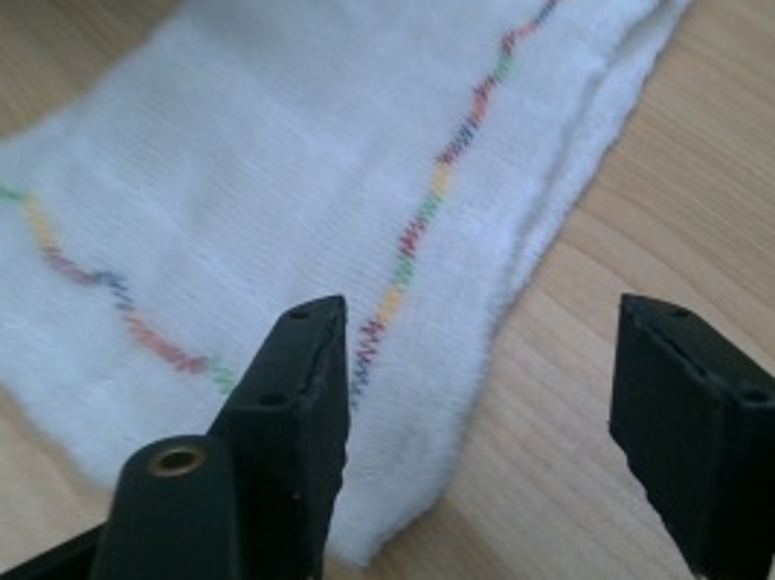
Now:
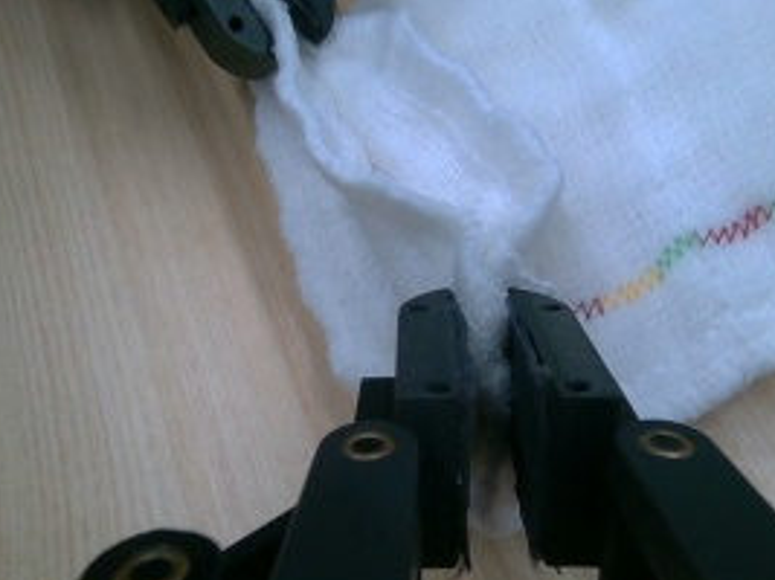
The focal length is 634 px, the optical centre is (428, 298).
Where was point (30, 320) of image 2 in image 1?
out of view
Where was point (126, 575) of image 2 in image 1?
on the gripper
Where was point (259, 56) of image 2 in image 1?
moved
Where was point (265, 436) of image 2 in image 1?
out of view
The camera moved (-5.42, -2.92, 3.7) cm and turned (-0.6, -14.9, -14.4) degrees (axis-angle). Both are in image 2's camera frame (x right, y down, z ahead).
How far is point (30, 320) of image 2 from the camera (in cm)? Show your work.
In image 1: out of view, so can't triangulate
Depth: about 14.2 cm
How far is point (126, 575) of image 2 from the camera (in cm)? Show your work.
In image 1: it moves with the camera, so can't triangulate
Depth: about 5.3 cm
